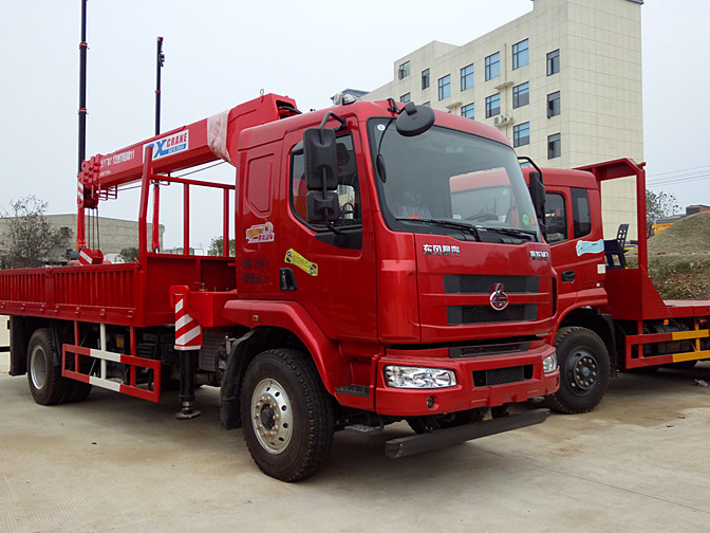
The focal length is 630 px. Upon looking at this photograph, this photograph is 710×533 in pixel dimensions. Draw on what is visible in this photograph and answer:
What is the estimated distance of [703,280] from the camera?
50.9 ft

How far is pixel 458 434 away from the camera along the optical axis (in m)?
4.37

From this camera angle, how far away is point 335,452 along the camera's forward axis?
566 centimetres

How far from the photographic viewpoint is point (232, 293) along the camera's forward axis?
557cm

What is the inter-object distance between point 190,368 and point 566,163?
32354mm

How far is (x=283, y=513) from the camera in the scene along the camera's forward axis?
4.09 m

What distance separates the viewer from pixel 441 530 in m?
3.82

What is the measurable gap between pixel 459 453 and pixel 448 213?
2344mm

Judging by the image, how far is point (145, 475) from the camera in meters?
4.94

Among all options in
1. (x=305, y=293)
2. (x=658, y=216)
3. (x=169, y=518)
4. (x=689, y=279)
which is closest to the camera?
(x=169, y=518)

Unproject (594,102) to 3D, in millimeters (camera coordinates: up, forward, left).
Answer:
(9045, 35632, -13178)

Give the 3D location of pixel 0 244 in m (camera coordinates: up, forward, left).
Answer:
(1.39, 39.91, 22.70)

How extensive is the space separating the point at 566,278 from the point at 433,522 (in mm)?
3896

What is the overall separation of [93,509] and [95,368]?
3219mm

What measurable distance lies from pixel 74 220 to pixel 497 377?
48.9m

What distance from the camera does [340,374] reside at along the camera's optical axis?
4.44 meters

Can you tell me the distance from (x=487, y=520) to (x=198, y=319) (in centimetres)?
307

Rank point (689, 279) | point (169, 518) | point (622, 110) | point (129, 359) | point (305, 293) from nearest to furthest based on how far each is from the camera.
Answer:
point (169, 518) < point (305, 293) < point (129, 359) < point (689, 279) < point (622, 110)

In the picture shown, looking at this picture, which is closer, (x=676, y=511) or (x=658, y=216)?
(x=676, y=511)

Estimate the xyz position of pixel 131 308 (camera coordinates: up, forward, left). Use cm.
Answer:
(-41, 610, 218)

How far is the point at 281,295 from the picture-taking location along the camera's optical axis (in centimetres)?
492

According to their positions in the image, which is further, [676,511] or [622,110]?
[622,110]

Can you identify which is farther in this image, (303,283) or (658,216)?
(658,216)
